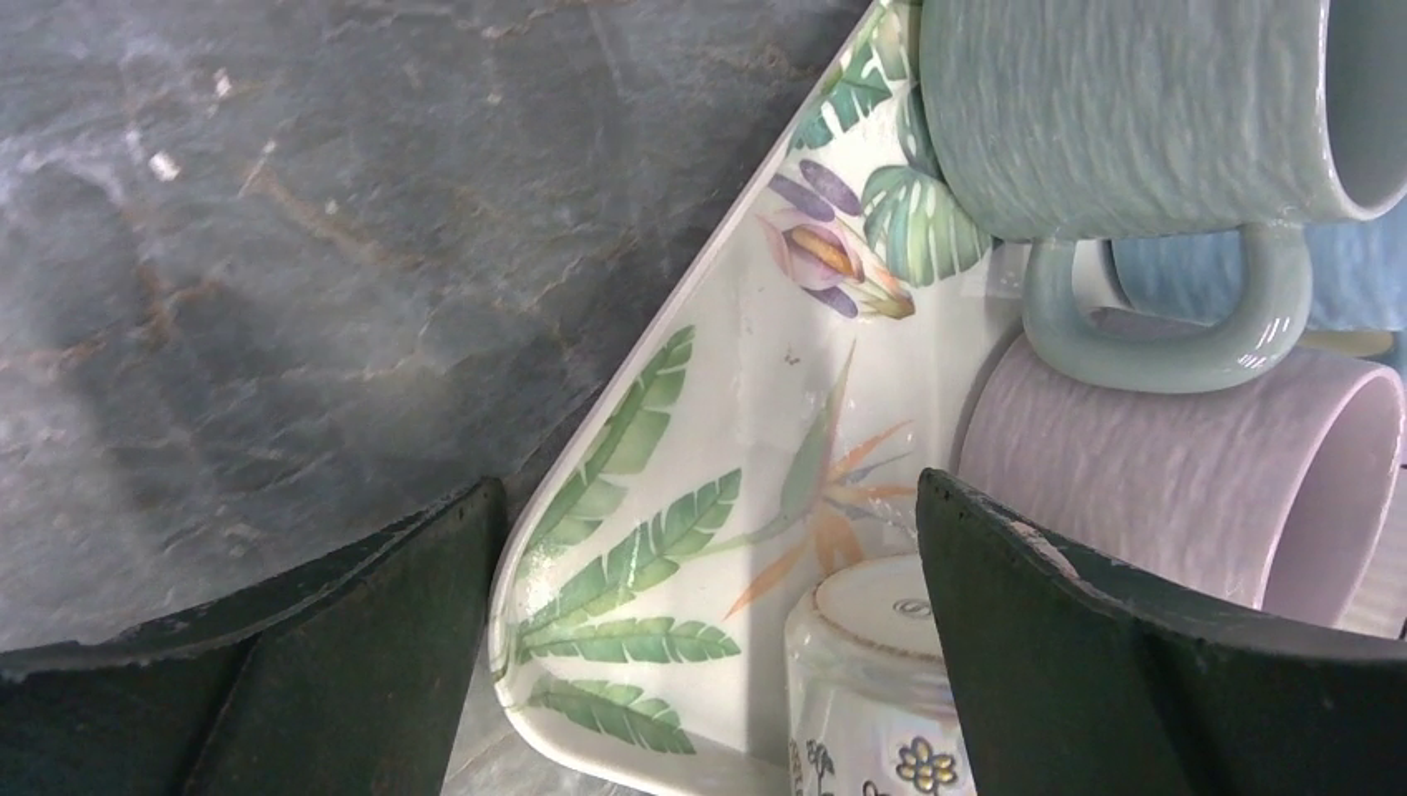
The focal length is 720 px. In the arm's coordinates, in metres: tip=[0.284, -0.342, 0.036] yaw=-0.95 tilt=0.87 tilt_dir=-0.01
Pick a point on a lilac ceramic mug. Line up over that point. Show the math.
Lilac ceramic mug: pixel (1223, 485)
Where the gripper would land: (648, 462)
Gap right in the picture ≈ 0.115 m
Gap up in the picture ≈ -0.007 m
Picture right, in the arm's axes = (cos(yaw), sin(yaw)) = (cos(-0.95), sin(-0.95)) = (0.582, -0.813)
Picture up, in the arm's axes = (-sin(yaw), cos(yaw)) = (0.813, 0.582)
Move = gap right × picture right + gap up × picture up = 0.115 × (0.582, -0.813) + (-0.007) × (0.813, 0.582) = (0.061, -0.098) m
New position = tip + move = (0.284, -0.342) + (0.061, -0.098) = (0.345, -0.440) m
Distance to move = √(0.061² + (-0.098)²) = 0.115 m
Lined up before the move (within 0.02 m)? 0.115 ≥ 0.02, so no
